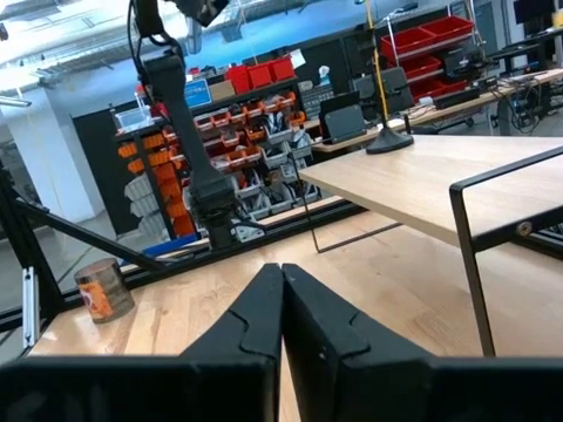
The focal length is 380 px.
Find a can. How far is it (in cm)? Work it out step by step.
Location: (107, 298)
Endpoints: (93, 264), (116, 318)
Size in the image = √((116 − 93)² + (318 − 264)²) = 59 px
Real size ≈ 10.0 cm
Depth = focal length × real size ÷ size in the image = 380 × 10.0 ÷ 59 = 64.4 cm
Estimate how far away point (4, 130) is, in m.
4.699
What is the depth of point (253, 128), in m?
2.478
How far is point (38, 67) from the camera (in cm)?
450.2
